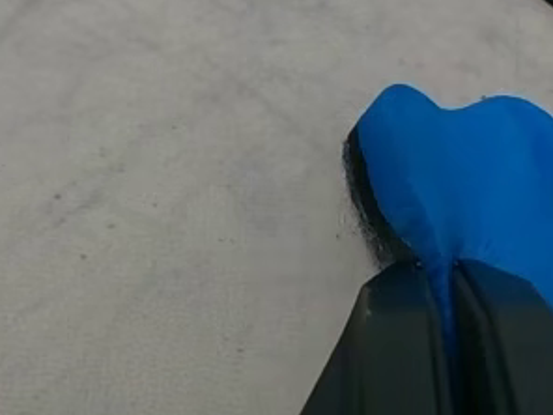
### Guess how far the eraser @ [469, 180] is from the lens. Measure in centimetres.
11.3

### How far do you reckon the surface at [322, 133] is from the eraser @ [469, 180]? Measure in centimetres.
3.6

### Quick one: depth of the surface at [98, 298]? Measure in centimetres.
11.2

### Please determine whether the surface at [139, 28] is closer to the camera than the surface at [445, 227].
no

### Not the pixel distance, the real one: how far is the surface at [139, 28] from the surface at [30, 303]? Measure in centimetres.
6.0

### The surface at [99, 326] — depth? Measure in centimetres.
11.0

